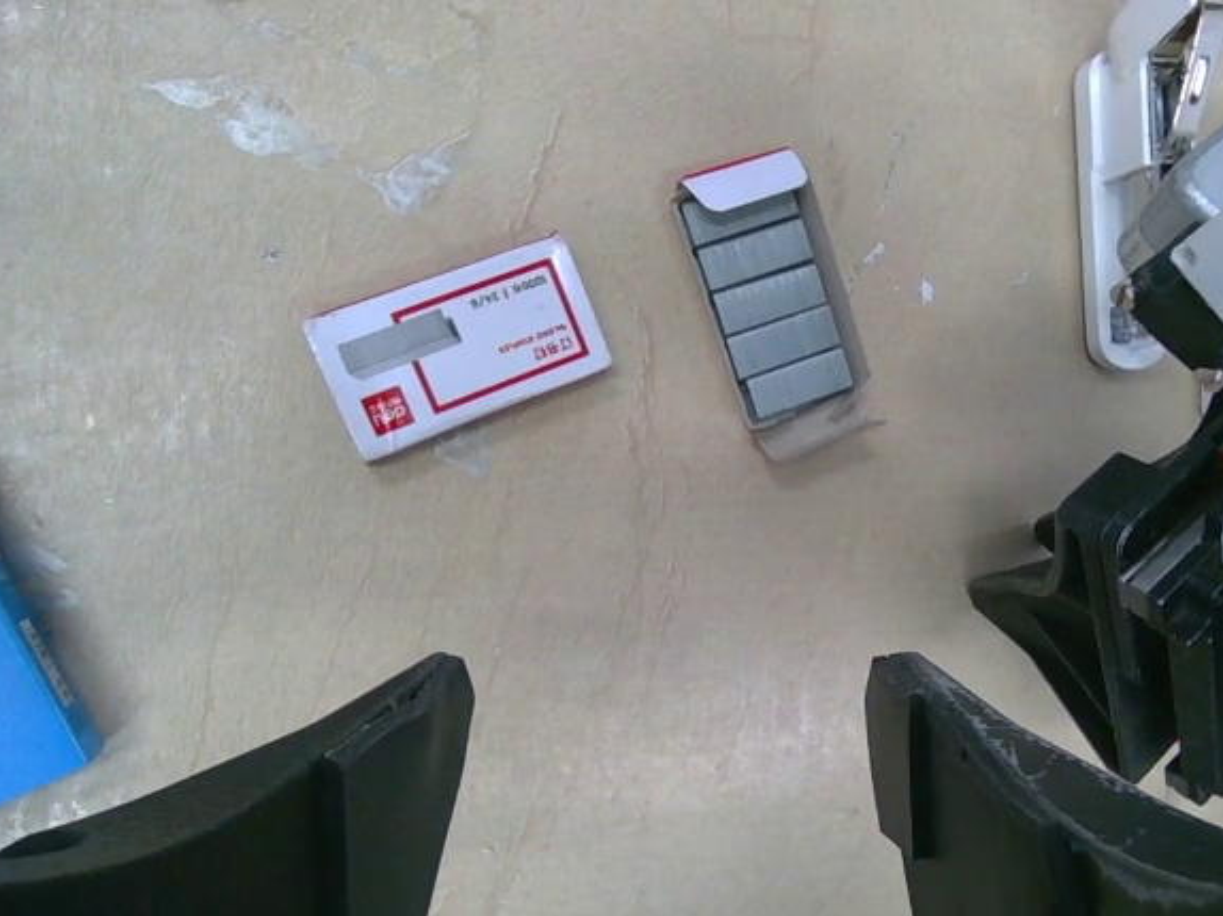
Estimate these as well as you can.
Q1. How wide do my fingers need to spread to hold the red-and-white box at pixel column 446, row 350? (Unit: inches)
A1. About 1.4 in, judging by the image.

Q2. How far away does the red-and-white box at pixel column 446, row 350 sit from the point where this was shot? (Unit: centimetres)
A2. Its depth is about 22.9 cm.

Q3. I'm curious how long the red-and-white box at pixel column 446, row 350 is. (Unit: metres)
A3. About 0.067 m, I think.

